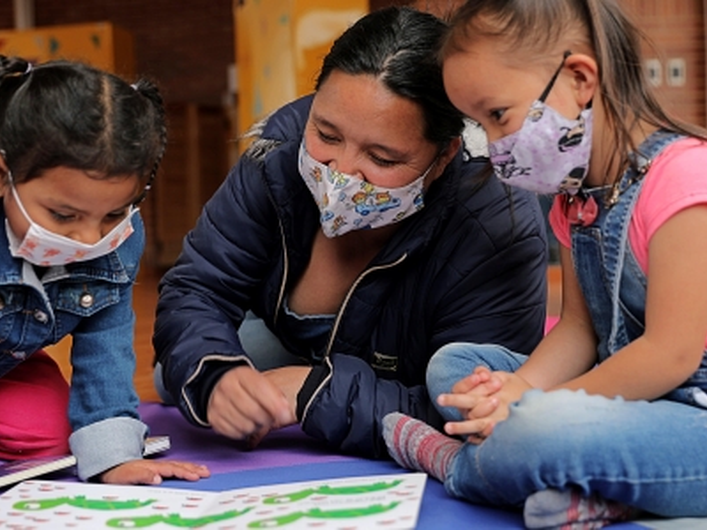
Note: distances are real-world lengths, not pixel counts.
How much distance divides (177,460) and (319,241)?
0.40 metres

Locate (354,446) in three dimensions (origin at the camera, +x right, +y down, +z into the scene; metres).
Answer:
(0.00, 0.25, 1.48)

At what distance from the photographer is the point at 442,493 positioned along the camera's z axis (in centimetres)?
128

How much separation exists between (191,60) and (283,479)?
22.3ft

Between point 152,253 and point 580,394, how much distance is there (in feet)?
19.9

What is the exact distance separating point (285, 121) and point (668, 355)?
0.74m

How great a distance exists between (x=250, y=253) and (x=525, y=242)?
41 centimetres

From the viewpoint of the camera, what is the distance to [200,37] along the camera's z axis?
7.83m

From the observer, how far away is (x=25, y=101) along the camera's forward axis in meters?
1.24

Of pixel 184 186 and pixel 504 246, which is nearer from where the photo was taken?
pixel 504 246

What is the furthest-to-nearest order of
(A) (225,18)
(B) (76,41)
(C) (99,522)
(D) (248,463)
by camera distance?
1. (A) (225,18)
2. (B) (76,41)
3. (D) (248,463)
4. (C) (99,522)

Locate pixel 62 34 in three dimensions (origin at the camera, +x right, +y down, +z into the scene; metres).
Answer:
(-1.75, -1.39, 6.41)

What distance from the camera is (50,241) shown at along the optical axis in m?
1.26

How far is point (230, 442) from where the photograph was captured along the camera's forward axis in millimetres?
1615

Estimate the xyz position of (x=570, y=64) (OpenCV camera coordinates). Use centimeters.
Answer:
(24, -22, 122)

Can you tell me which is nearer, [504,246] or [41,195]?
[41,195]

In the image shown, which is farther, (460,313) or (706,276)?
(460,313)

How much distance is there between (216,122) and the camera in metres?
6.97

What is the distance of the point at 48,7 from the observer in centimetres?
799

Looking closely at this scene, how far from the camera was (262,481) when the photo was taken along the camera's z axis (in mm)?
1370

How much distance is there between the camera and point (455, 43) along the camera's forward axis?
127 cm

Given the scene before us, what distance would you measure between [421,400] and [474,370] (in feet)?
0.71

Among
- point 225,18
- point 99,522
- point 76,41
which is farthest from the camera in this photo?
point 225,18
